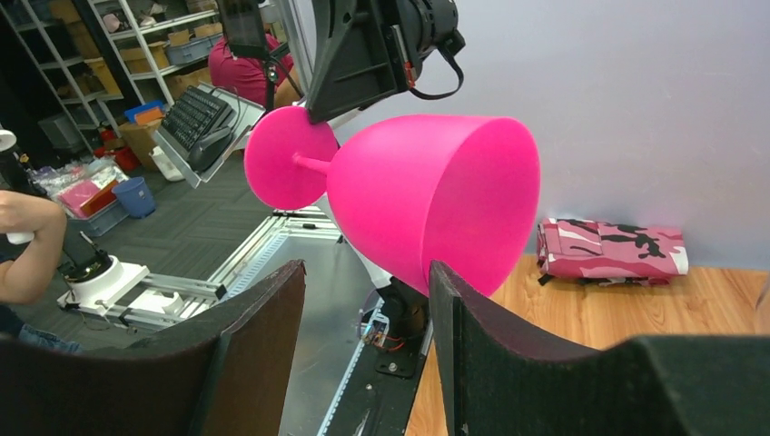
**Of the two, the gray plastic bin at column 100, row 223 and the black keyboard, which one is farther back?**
the gray plastic bin

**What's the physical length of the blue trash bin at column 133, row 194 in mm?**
324 millimetres

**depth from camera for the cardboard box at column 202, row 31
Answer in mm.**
3777 millimetres

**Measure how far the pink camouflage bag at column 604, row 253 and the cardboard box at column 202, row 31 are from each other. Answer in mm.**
4183 millimetres

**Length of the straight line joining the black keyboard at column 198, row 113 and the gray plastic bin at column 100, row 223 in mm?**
2890 millimetres

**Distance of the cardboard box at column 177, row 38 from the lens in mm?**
3680 millimetres

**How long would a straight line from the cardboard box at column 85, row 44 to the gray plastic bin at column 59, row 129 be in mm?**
899 millimetres

